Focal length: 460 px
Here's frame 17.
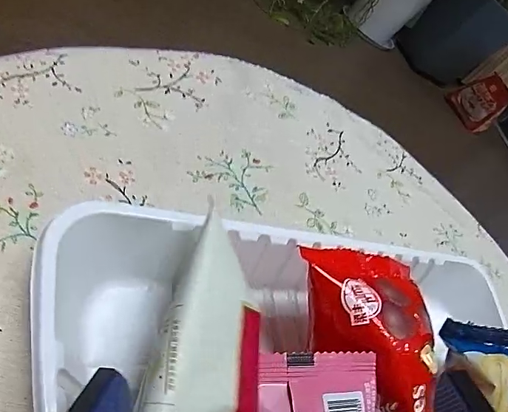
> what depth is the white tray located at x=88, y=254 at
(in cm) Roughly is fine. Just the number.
18
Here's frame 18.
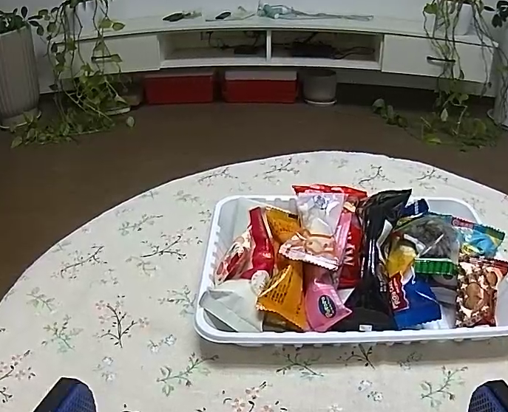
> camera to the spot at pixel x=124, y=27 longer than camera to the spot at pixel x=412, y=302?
Yep
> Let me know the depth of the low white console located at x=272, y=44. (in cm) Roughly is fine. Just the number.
201
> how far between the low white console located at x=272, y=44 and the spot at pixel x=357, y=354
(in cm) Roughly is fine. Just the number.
189
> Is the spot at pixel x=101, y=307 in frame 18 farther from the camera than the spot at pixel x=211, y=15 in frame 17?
Nope
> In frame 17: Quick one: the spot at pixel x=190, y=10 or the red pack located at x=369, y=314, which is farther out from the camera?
spot at pixel x=190, y=10
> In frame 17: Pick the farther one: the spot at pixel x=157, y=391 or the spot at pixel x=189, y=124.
spot at pixel x=189, y=124
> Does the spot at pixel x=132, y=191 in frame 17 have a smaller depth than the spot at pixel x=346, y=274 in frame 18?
Yep
